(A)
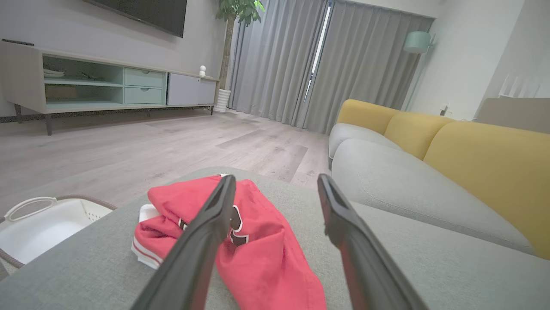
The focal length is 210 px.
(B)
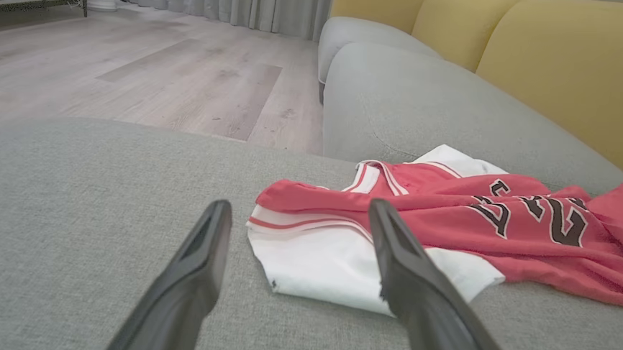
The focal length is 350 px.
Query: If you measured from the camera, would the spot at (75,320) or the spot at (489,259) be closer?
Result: The spot at (75,320).
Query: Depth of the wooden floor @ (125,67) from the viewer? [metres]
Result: Roughly 1.652 m.
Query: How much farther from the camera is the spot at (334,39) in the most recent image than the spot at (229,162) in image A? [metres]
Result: 0.307 m.
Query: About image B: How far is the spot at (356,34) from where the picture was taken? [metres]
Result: Roughly 1.721 m.
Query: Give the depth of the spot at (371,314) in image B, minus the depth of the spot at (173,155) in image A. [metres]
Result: -1.202 m.
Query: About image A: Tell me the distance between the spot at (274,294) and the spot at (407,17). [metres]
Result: Roughly 4.045 m.
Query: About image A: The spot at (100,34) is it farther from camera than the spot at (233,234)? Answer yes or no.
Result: Yes.
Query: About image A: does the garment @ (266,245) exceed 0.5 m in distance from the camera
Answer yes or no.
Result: No.
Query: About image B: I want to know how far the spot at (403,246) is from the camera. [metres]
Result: Roughly 0.087 m.
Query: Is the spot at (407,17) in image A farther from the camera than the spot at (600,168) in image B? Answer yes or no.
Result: Yes.
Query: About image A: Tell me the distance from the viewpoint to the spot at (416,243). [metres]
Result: Roughly 0.361 m.
